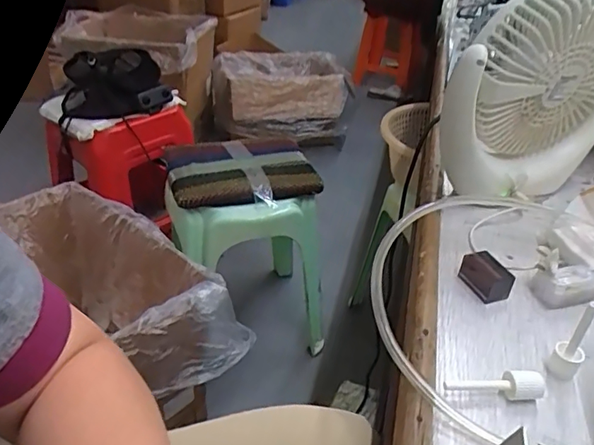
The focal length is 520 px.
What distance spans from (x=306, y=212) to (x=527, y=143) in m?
0.60

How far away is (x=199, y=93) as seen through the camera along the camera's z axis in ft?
7.10

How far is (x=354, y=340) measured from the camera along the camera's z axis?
55.73 inches

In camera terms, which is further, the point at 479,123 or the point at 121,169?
the point at 121,169

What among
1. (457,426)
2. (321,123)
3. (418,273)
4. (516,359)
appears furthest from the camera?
(321,123)

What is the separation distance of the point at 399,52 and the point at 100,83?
5.793ft

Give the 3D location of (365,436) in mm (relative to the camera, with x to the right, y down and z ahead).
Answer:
(52, 162, 392)

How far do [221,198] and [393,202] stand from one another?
0.40m

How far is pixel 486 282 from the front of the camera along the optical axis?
16.64 inches

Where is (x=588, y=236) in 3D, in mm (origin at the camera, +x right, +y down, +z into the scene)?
(241, 12, 427)

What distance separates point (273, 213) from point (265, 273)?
1.723 feet

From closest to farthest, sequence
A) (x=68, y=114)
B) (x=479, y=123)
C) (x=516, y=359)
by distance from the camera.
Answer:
(x=516, y=359)
(x=479, y=123)
(x=68, y=114)

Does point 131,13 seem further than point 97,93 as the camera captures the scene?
Yes

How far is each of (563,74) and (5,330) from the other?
0.49m

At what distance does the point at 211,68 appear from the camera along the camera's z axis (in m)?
2.27

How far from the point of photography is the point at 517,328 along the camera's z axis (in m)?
0.40

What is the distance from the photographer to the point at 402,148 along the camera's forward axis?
101.1cm

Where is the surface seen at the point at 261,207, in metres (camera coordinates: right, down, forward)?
(-0.070, -0.031, 1.039)

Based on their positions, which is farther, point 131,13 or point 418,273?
point 131,13

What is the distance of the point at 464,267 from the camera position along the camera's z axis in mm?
448

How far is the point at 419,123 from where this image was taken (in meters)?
1.20

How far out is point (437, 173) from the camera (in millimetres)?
601

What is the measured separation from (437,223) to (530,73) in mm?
159
